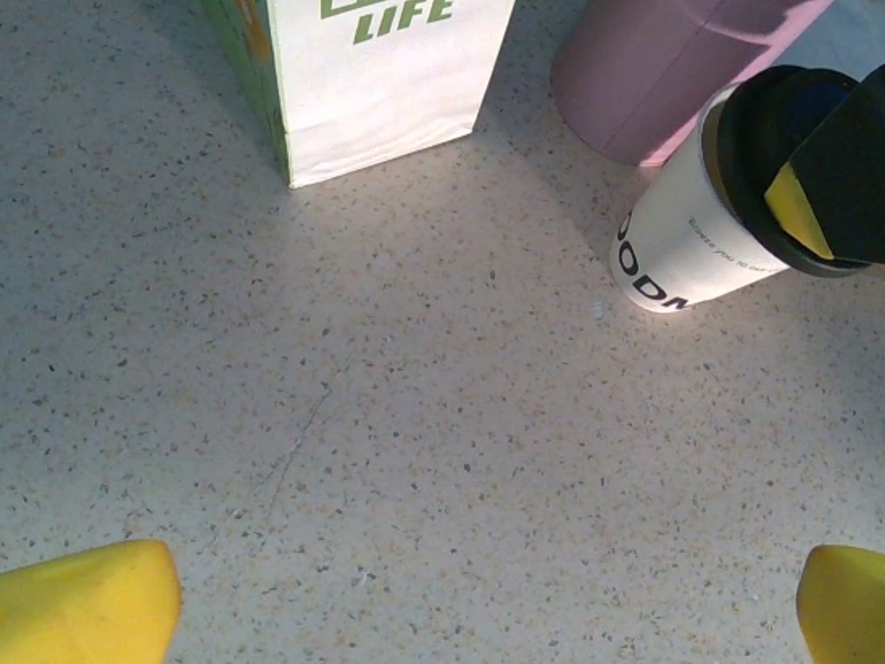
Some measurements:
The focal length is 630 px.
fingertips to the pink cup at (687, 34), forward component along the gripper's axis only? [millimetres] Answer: 264 mm
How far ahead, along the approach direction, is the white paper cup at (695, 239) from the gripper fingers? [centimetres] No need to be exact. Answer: 21 cm
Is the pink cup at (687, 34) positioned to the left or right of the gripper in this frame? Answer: right
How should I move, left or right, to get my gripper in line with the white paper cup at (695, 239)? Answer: right
